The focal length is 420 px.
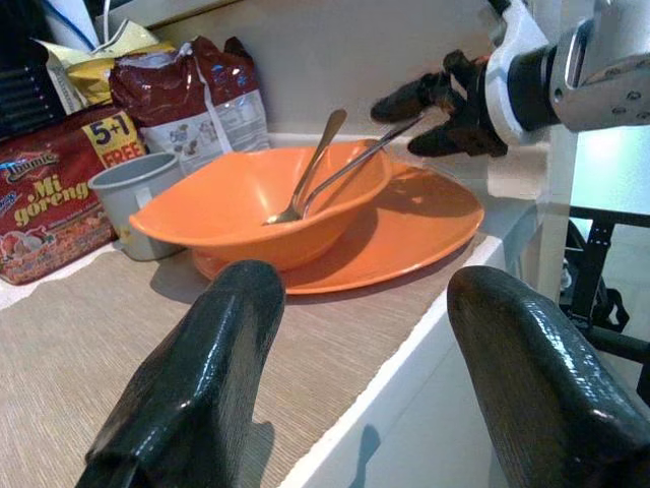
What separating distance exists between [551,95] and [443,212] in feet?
0.39

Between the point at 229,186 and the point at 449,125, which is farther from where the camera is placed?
the point at 229,186

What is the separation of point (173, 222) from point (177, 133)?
20.2 cm

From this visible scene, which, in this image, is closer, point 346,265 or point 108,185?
point 346,265

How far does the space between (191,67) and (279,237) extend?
32.4cm

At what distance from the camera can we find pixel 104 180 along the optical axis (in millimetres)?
386

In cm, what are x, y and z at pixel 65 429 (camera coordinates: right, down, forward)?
(-14.3, 10.1, 22.3)

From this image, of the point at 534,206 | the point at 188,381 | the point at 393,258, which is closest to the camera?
the point at 188,381

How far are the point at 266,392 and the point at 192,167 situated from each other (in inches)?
13.37

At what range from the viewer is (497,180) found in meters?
0.38

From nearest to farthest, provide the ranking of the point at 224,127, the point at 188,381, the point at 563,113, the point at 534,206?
the point at 188,381
the point at 563,113
the point at 534,206
the point at 224,127

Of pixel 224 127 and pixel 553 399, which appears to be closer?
pixel 553 399

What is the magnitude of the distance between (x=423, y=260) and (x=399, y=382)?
8.2cm

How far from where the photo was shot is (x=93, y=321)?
0.31 meters

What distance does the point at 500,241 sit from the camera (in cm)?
30.0

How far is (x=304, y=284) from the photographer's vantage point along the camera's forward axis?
0.29m

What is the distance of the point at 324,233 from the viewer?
0.27m

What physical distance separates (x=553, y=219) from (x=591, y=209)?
9.8 cm

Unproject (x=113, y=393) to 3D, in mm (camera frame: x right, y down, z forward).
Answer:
(-126, 88, 239)

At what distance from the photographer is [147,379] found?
0.06m

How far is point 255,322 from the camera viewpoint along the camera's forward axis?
8.1cm

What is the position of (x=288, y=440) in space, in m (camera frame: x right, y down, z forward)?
(-0.019, 0.092, 0.192)

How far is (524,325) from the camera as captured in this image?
0.232 ft
